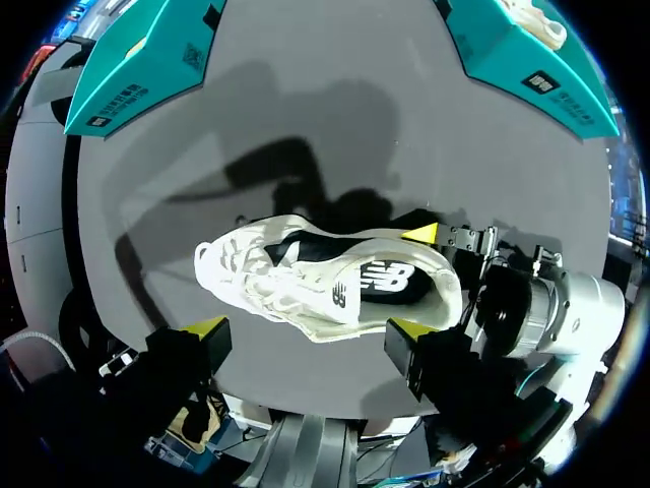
line length the spot at (434, 256) to the spot at (157, 151) (cm) = 42
sneaker in frame = YES
nearer of the spot at (392, 244) and the spot at (350, 125) = spot at (392, 244)
